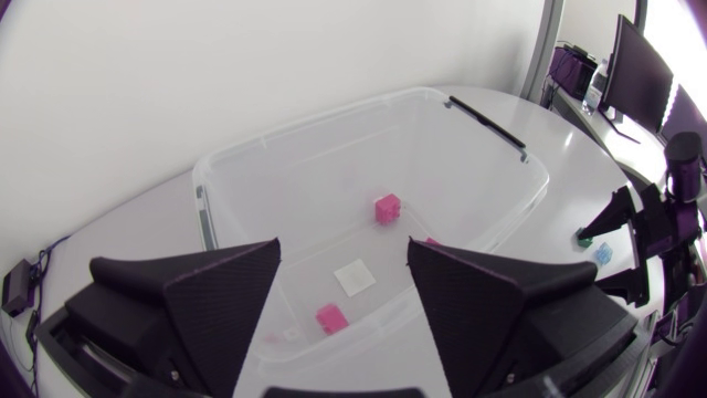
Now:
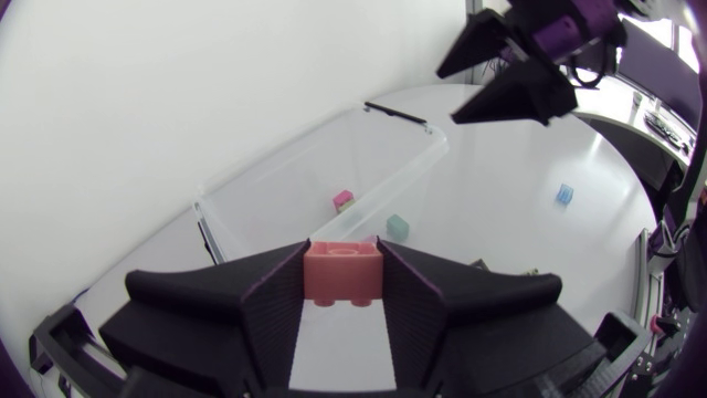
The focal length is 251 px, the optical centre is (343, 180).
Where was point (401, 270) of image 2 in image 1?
on the gripper
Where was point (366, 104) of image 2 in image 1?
[450, 98]
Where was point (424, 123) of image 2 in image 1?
[523, 148]
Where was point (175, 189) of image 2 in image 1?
[180, 143]
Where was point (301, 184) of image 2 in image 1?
[343, 179]
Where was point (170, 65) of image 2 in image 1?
out of view
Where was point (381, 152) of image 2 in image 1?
[451, 162]
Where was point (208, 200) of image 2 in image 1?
[215, 182]
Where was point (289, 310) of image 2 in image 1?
on the gripper
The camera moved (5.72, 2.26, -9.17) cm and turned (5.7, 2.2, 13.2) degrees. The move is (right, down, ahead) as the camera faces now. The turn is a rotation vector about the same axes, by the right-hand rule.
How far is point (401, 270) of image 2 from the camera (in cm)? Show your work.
Same point in image 1: it moves with the camera, so can't triangulate
Estimated depth ≈ 7.0 cm
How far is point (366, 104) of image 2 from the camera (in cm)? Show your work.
Same point in image 1: (450, 98)
Lens distortion: too large to triangulate
Estimated depth ≈ 36.2 cm
